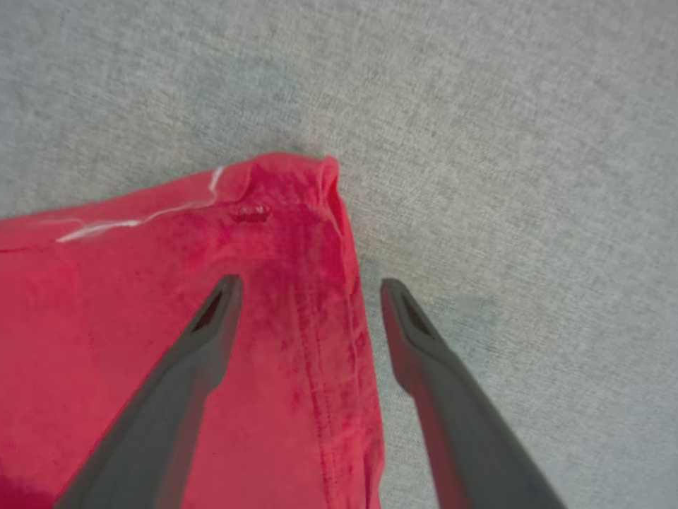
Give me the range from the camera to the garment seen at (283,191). Estimated at 106 mm.
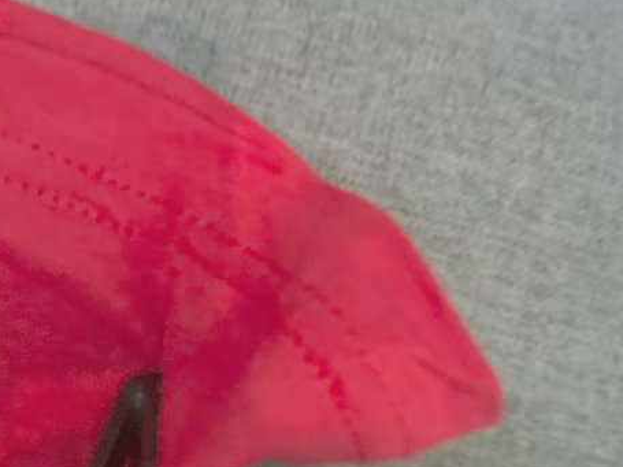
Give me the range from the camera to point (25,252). Estimated at 89 mm.
